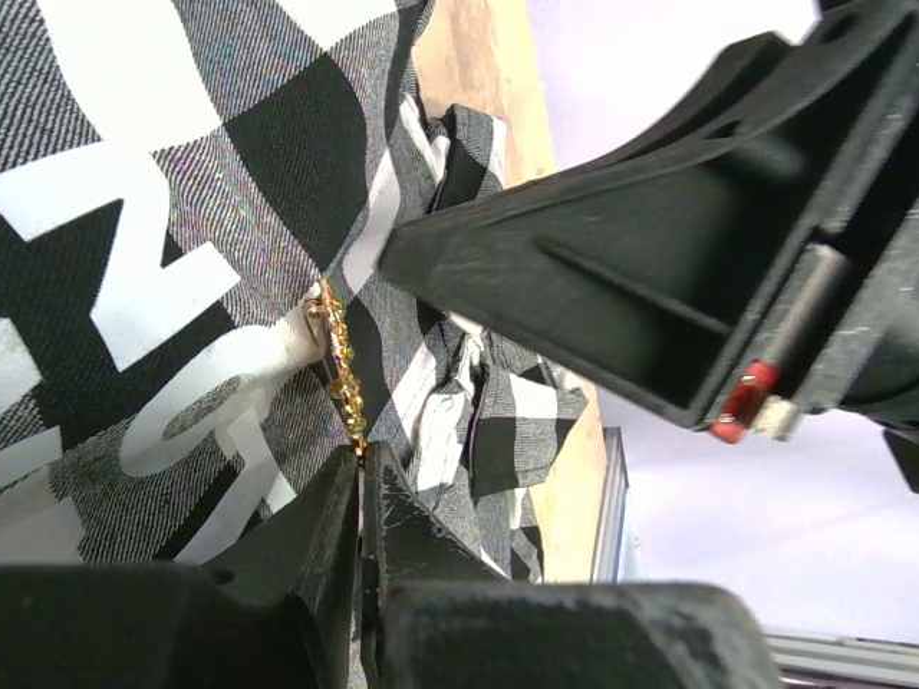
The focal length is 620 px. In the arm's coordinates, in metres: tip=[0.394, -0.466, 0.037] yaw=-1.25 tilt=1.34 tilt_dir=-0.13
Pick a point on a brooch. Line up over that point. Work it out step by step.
Brooch: at (339, 358)
Spot straight below the gripper: (295, 457)
Gap right in the picture ≈ -0.006 m (as if seen from straight overhead; perspective puts the point's pixel right of the landing spot)
Gap up in the picture ≈ 0.023 m
Picture right, in the arm's axes = (cos(yaw), sin(yaw)) = (cos(-1.25), sin(-1.25)) = (0.315, -0.949)
Picture up, in the arm's axes = (-sin(yaw), cos(yaw)) = (0.949, 0.315)
Move = gap right × picture right + gap up × picture up = -0.006 × (0.315, -0.949) + 0.023 × (0.949, 0.315) = (0.020, 0.013) m
Goal = tip + move = (0.394, -0.466) + (0.020, 0.013) = (0.414, -0.453) m
Length of the move = √(0.020² + 0.013²) = 0.024 m
Lined up to begin with (within 0.02 m)? 0.024 ≥ 0.02, so no
